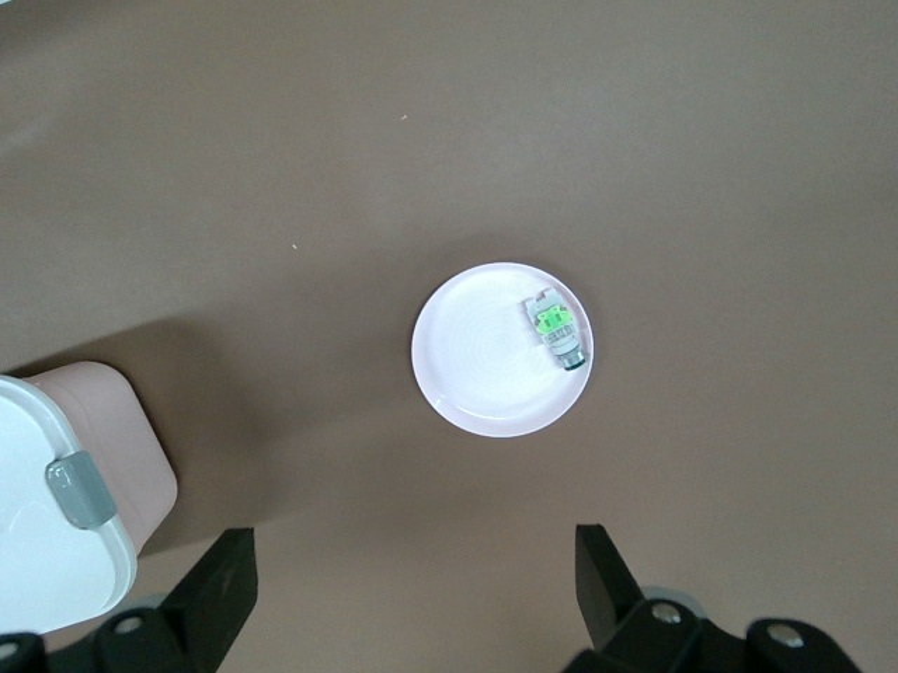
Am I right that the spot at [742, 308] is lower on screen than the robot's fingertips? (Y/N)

N

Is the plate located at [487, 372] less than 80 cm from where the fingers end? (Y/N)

Y

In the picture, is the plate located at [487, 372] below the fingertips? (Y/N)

N

